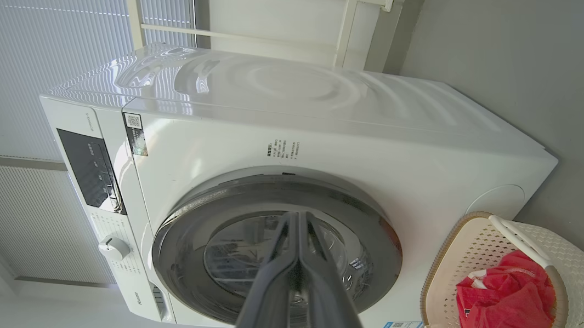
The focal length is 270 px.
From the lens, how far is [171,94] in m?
0.433

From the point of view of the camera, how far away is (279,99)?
1.548 ft

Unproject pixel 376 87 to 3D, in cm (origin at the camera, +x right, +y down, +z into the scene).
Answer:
(19.0, -17.3, 61.6)

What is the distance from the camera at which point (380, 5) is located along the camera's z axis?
3.269ft

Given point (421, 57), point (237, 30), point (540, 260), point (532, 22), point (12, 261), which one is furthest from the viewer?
point (12, 261)

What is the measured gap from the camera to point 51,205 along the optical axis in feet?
4.665

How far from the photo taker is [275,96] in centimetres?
48.4

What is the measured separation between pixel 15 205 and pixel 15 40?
3.109ft

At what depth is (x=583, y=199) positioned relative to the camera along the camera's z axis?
39.6 cm

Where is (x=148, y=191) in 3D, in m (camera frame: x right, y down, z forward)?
(-0.242, 0.046, 0.444)

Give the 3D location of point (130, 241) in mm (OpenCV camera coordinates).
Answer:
(-322, 154, 518)

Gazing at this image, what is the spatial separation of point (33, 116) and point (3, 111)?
13.2cm

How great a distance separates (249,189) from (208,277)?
0.277 meters

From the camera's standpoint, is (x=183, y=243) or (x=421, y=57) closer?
(x=183, y=243)

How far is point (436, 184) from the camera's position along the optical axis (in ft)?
1.433

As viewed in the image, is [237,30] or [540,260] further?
[237,30]

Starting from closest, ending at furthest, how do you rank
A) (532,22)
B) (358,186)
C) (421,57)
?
(358,186) → (532,22) → (421,57)

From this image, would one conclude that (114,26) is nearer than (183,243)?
No

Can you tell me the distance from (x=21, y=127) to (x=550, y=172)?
6.086 ft

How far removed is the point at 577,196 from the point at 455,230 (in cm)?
18.2

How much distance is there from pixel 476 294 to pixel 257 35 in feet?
3.504

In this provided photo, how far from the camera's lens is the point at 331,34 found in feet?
3.561

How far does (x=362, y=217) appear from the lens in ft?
1.372
